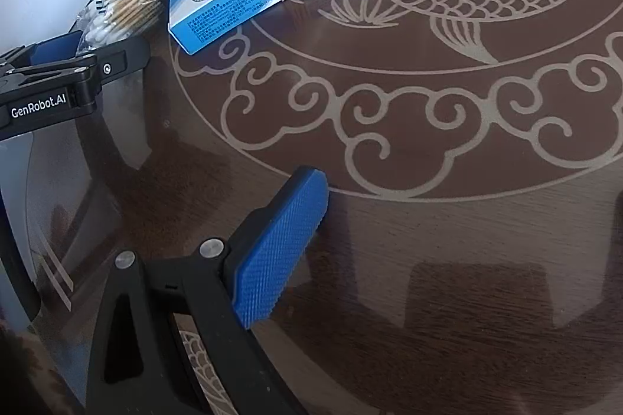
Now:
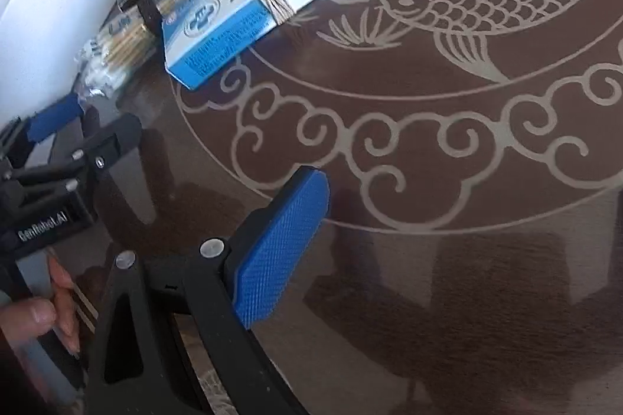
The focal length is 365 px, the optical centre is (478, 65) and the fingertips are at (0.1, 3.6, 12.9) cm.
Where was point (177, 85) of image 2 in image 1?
[176, 49]
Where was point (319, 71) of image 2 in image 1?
[317, 44]
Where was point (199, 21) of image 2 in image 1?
out of view
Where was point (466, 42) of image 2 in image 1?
[460, 26]
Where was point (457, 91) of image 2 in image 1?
[448, 69]
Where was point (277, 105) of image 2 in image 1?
[272, 73]
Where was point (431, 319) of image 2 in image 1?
[403, 289]
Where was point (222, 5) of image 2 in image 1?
out of view
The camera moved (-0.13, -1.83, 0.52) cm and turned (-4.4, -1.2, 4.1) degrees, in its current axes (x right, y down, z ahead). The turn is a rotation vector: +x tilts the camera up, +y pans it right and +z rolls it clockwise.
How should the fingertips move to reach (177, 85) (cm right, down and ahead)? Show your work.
In image 1: (176, 49)
Lens distortion: large, but it has little effect on this depth
Corrected for the turn = (176, 49) rotated by (4.4, 1.2, -4.1) degrees = (186, 42)
Shift in y = 42 - 85 = -43 px
Pixels from centre = 42 - 65 = -23 px
Depth = (focal length × move down - pixels from centre × move ahead) / shift = (365 × (-1.83) - (-23) × 0.52) / (-43) = (-667.95 - (-11.96)) / (-43) = -655.99 / (-43) = 15.3 cm
Right of the camera ≈ -17.0 cm
Down from the camera ≈ 1.1 cm
Offset = (right, down, depth) - fingertips = (-17.0, 1.1, 15.3) - (0.1, 3.6, 12.9) = (-17.1, -2.5, 2.4) cm
Would closing now pinch that exact spot? no
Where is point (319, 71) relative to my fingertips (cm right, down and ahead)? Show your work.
In image 1: (317, 44)
Lens distortion: small
Corrected for the turn = (317, 44) rotated by (4.4, 1.2, -4.1) degrees = (323, 27)
Shift in y = 27 - 71 = -44 px
Pixels from centre = 27 - 65 = -38 px
Depth = (focal length × move down - pixels from centre × move ahead) / shift = (365 × (-1.83) - (-38) × 0.52) / (-44) = (-667.95 - (-19.76)) / (-44) = -648.19 / (-44) = 14.7 cm
Right of the camera ≈ -6.9 cm
Down from the camera ≈ 0.2 cm
Offset = (right, down, depth) - fingertips = (-6.9, 0.2, 14.7) - (0.1, 3.6, 12.9) = (-7.0, -3.4, 1.8) cm
Would closing now pinch that exact spot? no
